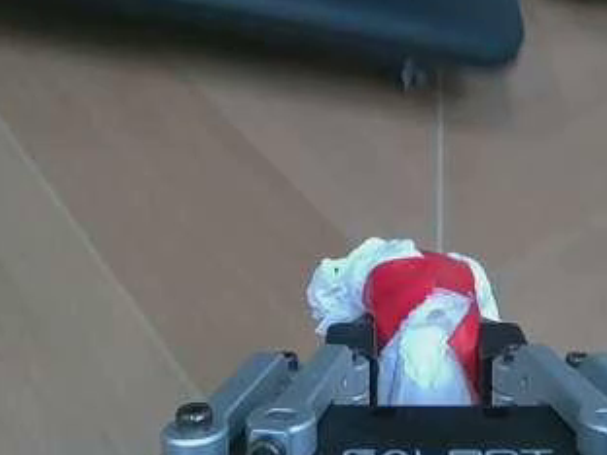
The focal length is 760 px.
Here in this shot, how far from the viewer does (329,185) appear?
53.0 centimetres

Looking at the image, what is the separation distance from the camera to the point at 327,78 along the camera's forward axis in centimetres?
62.3

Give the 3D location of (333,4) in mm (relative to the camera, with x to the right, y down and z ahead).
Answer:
(22, -161, 539)

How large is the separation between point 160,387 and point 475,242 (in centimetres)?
22.7

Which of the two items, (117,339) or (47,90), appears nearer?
(117,339)

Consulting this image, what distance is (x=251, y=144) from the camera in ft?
1.81

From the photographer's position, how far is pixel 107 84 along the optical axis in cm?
57.6

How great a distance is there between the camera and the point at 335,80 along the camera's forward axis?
62.2 cm

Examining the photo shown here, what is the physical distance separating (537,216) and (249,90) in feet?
0.79

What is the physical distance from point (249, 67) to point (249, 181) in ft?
0.45

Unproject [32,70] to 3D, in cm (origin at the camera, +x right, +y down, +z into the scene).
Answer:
(-19.9, -11.6, 57.6)

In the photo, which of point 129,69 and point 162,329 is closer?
point 162,329

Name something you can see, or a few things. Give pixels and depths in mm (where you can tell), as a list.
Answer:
- herringbone parquet floor (26, 257): 452 mm
- scrap (403, 302)

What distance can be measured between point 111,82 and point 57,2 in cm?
12.0

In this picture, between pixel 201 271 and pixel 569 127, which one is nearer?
pixel 201 271

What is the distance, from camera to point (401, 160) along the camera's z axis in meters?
0.56

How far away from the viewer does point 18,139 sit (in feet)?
1.71

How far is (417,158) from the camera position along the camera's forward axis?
566 millimetres
